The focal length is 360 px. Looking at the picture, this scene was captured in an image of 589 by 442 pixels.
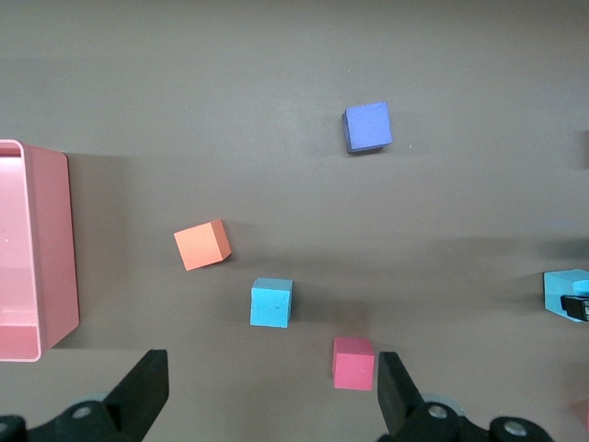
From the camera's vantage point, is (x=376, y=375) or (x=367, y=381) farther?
(x=376, y=375)

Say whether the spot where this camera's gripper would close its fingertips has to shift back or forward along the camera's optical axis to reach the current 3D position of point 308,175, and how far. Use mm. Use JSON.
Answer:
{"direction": "forward", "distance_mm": 411}

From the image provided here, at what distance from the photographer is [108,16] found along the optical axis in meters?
0.554

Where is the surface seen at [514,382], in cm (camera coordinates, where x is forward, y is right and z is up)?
(60.8, 37.4, -27.1)

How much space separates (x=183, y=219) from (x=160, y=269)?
0.096 m

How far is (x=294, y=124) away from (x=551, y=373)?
1.981 feet

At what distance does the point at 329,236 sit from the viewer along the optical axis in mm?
587

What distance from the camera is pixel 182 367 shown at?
0.628 m

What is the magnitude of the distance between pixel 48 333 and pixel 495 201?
729 millimetres

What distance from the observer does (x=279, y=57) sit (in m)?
0.553

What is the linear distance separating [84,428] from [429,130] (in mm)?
571

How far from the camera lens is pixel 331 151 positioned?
569mm

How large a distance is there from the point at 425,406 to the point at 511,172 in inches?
22.18

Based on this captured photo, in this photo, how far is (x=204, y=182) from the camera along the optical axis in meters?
0.583

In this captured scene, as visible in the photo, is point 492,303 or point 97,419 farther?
point 492,303

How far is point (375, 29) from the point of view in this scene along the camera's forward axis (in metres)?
0.542

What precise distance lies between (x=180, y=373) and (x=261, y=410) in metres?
0.158

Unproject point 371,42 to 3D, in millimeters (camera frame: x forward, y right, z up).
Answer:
(545, 114, 280)

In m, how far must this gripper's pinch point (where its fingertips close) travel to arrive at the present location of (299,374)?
0.498

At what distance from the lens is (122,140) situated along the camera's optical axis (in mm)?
579

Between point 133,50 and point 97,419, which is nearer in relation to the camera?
point 97,419

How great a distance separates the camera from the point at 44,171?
527mm

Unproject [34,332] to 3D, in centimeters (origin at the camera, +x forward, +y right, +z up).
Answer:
(60.0, -44.6, -18.3)

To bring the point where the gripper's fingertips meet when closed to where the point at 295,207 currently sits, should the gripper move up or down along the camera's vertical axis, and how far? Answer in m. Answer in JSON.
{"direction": "up", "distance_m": 0.091}

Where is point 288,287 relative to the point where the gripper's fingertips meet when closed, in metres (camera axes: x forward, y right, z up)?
(0.391, -0.003, -0.035)
